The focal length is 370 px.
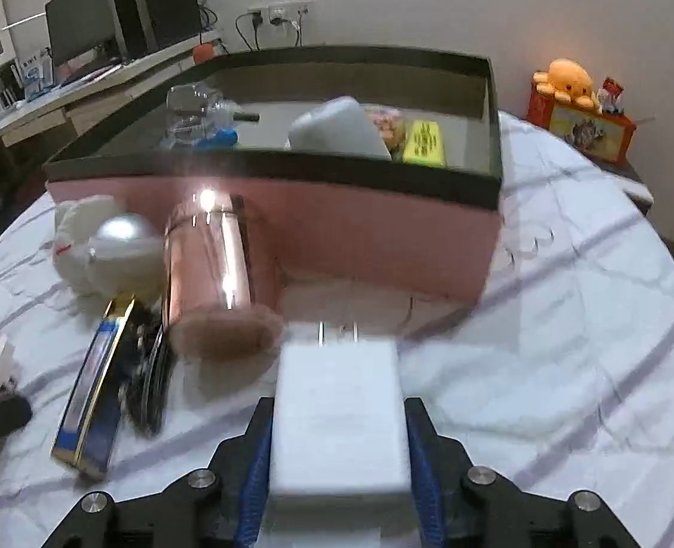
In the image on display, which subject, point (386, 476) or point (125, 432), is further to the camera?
point (125, 432)

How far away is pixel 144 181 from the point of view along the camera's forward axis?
6.26 inches

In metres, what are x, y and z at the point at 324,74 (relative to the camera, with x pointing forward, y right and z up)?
(0.310, -0.011, 0.188)

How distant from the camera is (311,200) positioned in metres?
0.139

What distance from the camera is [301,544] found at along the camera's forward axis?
85 mm

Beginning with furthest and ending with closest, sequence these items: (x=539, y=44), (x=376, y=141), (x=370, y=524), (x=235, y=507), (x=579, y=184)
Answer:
(x=539, y=44) > (x=579, y=184) > (x=376, y=141) > (x=370, y=524) > (x=235, y=507)

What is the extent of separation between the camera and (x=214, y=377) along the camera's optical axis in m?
0.130

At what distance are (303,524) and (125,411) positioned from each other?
75 millimetres

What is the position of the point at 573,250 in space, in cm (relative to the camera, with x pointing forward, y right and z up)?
(16.4, 12.2, 1.5)

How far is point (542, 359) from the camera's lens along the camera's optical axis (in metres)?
0.122

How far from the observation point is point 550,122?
87.2 centimetres

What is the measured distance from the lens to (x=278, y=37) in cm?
108.8

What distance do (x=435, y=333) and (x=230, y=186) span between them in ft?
0.332

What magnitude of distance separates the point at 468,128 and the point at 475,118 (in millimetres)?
24

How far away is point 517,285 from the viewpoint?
149mm

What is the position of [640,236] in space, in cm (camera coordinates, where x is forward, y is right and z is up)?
(17.1, 18.8, 3.0)

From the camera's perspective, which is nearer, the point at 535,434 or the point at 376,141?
the point at 535,434

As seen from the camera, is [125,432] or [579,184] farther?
[579,184]

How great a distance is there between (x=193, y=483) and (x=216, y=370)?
0.067 m

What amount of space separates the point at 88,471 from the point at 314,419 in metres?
0.086

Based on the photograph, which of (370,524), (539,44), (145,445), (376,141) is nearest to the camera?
(370,524)

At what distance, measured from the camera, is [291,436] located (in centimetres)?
9.2

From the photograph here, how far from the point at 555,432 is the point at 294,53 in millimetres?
355
